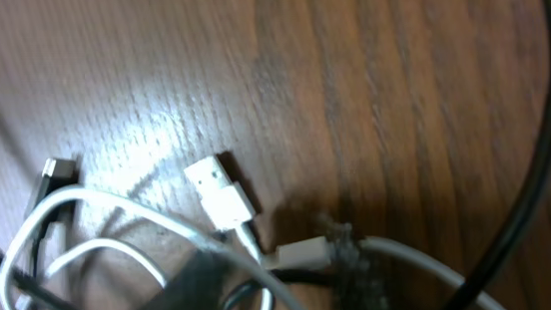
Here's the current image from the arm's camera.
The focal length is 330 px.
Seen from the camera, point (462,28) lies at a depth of 10 cm.
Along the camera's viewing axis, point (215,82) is 11 cm out.
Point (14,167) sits 13 cm from the camera.
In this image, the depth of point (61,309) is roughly 12 cm.
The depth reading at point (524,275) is 10 cm.
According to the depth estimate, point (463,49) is 10 cm from the camera.
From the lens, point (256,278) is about 12 cm away.
